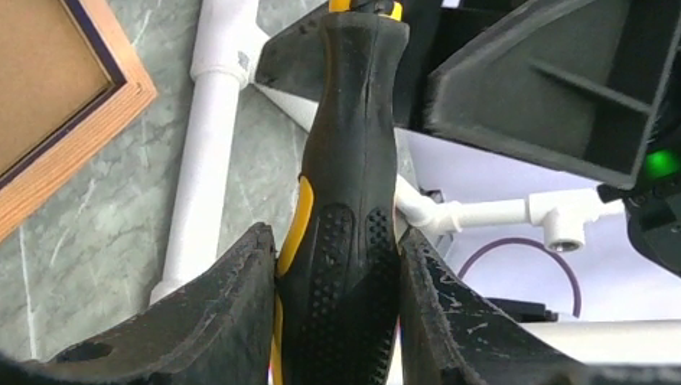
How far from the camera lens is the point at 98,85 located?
296 mm

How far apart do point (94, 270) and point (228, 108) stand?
11.5cm

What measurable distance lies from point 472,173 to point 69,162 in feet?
1.719

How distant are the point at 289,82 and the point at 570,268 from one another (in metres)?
0.645

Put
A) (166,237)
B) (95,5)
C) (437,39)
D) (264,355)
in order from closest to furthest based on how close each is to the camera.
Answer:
1. (264,355)
2. (437,39)
3. (95,5)
4. (166,237)

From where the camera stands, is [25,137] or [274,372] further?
[25,137]

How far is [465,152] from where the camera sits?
2.334 feet

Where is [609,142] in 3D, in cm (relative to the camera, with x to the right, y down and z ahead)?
(8.0, -1.5, 18.0)

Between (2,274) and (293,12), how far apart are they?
1.023ft

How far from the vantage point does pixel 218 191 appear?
34.1 centimetres

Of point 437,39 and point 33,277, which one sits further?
point 33,277

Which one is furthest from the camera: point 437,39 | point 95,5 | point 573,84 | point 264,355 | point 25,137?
point 95,5

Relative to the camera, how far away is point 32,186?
0.818ft

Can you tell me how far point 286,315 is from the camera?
0.131 m

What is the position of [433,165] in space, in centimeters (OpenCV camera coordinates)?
(11.0, -3.3, 73.1)

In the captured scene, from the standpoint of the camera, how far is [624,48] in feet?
0.593

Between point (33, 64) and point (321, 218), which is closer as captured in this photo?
point (321, 218)

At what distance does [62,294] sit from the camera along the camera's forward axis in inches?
11.01

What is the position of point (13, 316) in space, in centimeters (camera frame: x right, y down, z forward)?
(-13.2, 5.0, 25.8)

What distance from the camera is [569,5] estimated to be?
0.514 ft

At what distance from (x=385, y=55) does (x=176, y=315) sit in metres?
0.071

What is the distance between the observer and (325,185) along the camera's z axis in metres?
0.130

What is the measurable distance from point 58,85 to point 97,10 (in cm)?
4.0
